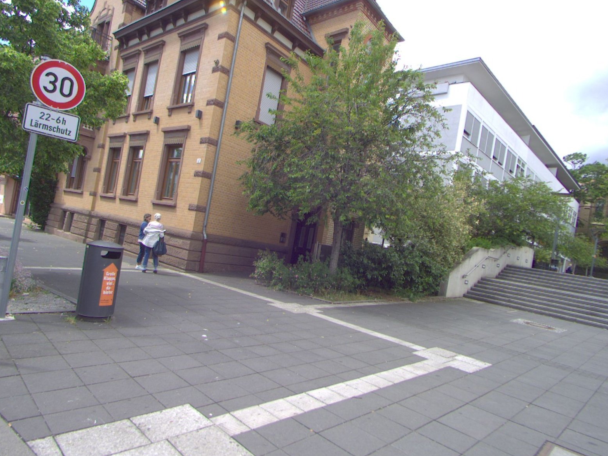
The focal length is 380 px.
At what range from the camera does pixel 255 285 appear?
36.6 ft

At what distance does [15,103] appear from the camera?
5.71m

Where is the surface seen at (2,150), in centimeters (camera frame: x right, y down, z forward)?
(-581, -142, 717)

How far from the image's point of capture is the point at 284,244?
15720 mm

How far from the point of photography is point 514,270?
729 inches

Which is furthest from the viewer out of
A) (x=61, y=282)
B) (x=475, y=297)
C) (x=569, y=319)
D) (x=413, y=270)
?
(x=475, y=297)

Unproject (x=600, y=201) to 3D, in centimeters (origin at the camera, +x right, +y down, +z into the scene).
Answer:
(4179, -356, 5589)

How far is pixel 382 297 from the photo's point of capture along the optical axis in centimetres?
1150

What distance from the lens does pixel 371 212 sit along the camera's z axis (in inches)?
381

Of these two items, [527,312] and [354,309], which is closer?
[354,309]

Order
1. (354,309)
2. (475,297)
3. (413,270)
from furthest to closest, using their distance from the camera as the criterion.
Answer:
(475,297) > (413,270) > (354,309)

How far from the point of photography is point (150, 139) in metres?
14.8

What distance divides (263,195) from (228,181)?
3209mm

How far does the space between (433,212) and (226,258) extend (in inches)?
275

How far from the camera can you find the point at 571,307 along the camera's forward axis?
13726mm

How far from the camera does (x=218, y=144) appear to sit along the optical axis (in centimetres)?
1265

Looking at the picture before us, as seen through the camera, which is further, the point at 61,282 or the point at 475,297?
the point at 475,297

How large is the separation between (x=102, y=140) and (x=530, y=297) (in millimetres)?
19110

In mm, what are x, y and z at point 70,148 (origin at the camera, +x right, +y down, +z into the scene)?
(-4437, -1454, 7126)

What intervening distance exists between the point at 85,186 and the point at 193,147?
27.9 feet

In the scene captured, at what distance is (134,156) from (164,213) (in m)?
3.89

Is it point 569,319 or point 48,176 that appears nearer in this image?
point 48,176

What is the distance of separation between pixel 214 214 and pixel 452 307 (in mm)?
8142
